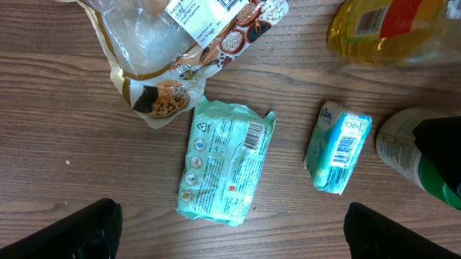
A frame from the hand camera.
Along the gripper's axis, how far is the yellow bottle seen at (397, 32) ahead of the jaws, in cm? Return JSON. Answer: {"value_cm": 6.9}
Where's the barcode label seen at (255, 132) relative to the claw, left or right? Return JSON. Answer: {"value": "right"}
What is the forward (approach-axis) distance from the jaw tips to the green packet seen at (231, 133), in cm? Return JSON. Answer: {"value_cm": 12.3}
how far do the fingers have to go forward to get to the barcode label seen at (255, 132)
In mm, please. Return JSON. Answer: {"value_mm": 124}
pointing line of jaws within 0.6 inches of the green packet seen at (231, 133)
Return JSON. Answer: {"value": false}
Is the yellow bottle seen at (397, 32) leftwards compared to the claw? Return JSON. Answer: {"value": false}
